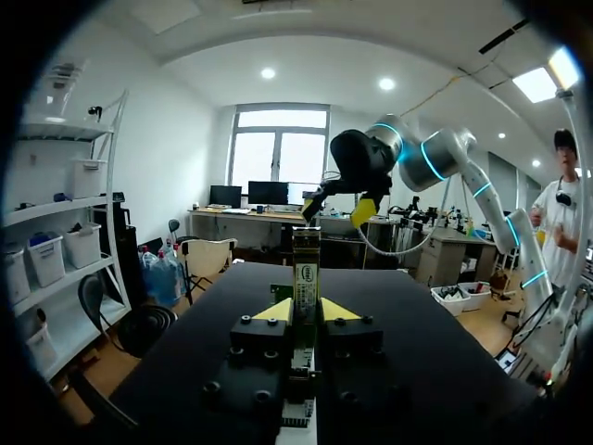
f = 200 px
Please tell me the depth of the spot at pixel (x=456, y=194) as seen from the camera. From the viewpoint of this photo, the spot at pixel (x=456, y=194) is 2.49 m away.
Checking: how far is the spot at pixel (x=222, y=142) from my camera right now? The depth of the spot at pixel (x=222, y=142) is 3.02 m.
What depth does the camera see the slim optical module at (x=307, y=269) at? The estimated depth of the slim optical module at (x=307, y=269) from the camera is 0.11 m.
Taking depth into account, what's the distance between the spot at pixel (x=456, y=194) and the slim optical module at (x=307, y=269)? The segment joining the spot at pixel (x=456, y=194) and the slim optical module at (x=307, y=269) has a length of 3.50 m.
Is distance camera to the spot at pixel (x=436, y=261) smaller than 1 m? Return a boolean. False
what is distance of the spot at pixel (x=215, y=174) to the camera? From the viewpoint of this photo, the spot at pixel (x=215, y=174) is 3.12 m away.
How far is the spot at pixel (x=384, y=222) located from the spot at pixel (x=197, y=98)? From the spot at pixel (x=384, y=222) to the spot at pixel (x=197, y=98) it is 3.33 m.
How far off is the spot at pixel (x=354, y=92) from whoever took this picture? The camera is separated from the spot at pixel (x=354, y=92) by 2.22 m.
